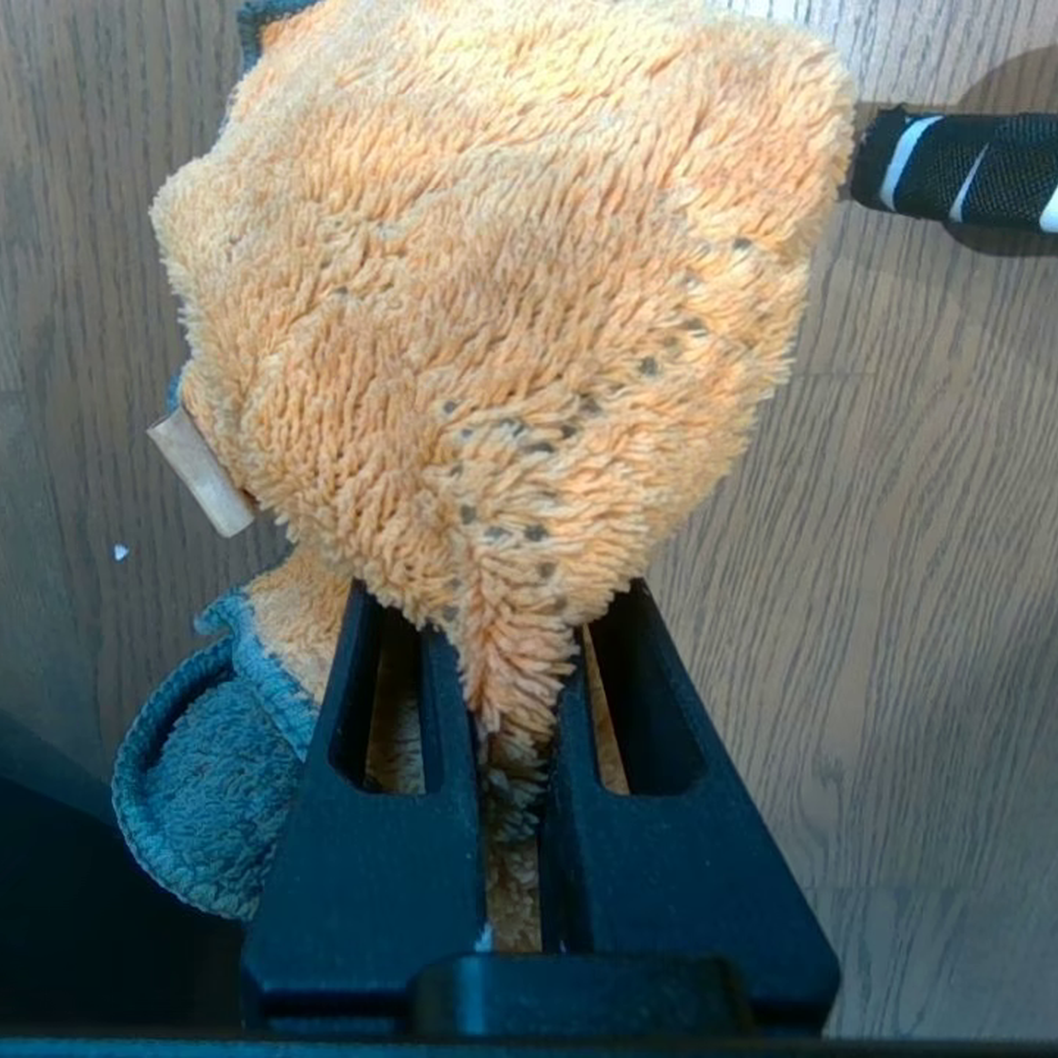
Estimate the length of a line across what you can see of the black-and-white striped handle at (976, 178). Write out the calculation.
Actual size ≈ 3.3 cm
Edge pixels: (974, 224), (981, 116)
Size in pixels = √((981 − 974)² + (224 − 116)²) = 108 px
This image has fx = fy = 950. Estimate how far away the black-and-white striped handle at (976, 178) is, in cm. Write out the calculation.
Depth = focal length × actual size ÷ size in pixels = 950 × 3.3 ÷ 108 = 29.0 cm
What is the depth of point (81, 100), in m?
0.37
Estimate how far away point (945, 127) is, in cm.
30.1
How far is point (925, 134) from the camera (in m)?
0.31
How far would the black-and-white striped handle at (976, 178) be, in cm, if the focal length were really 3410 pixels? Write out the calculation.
Depth = focal length × actual size ÷ size in pixels = 3410 × 3.3 ÷ 108 = 104.2 cm
